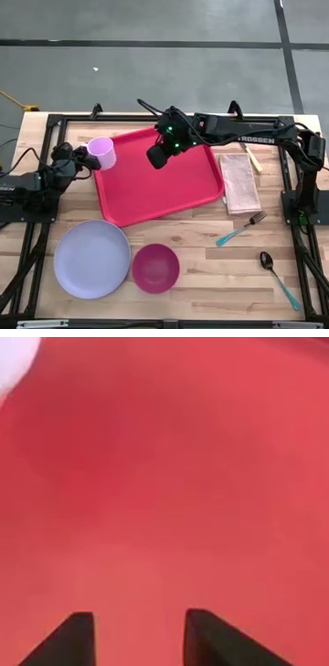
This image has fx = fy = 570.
**Question:** distance camera the spot at column 39, row 402
A) 61 cm
B) 34 cm
C) 109 cm
D) 194 cm
**Answer:** B

**Question:** distance camera the spot at column 132, row 436
A) 22 cm
B) 32 cm
**Answer:** B

**Question:** distance camera the spot at column 134, row 577
A) 15 cm
B) 55 cm
C) 29 cm
**Answer:** C

**Question:** distance camera the spot at column 156, row 379
A) 33 cm
B) 142 cm
C) 68 cm
**Answer:** A

